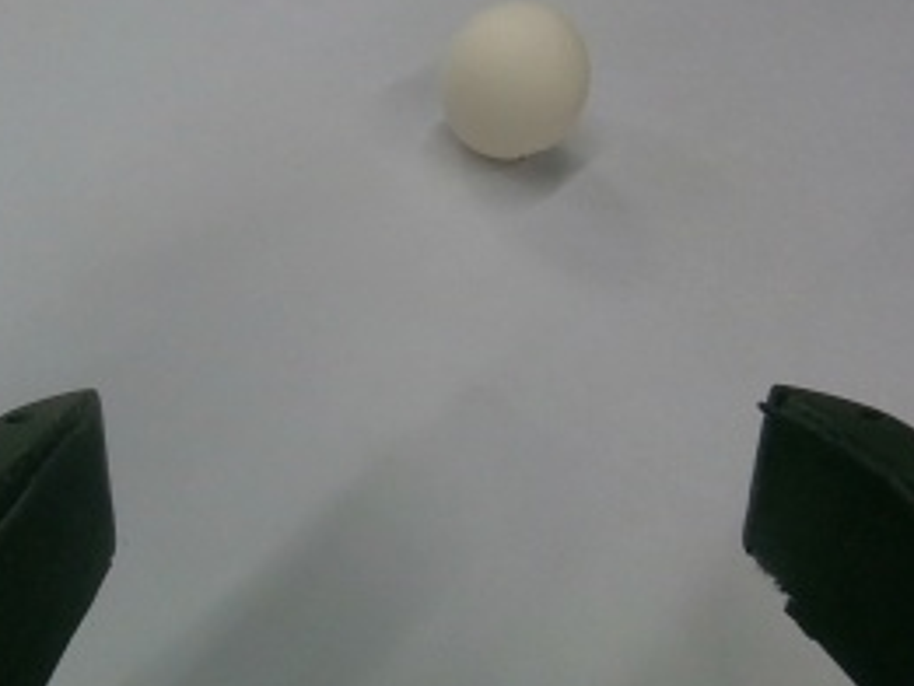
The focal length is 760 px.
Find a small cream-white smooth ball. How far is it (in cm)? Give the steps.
Position in the image: (516, 82)
Opposite edges: (464, 29), (565, 131)
Apparent span = sqrt((565 - 464)^2 + (131 - 29)^2) = 144 px
True span: about 3.7 cm
Distance = focal length * true span / apparent span = 760 * 3.7 / 144 = 19.5 cm
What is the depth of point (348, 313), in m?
0.18
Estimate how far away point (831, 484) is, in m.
0.07
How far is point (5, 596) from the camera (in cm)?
6.9
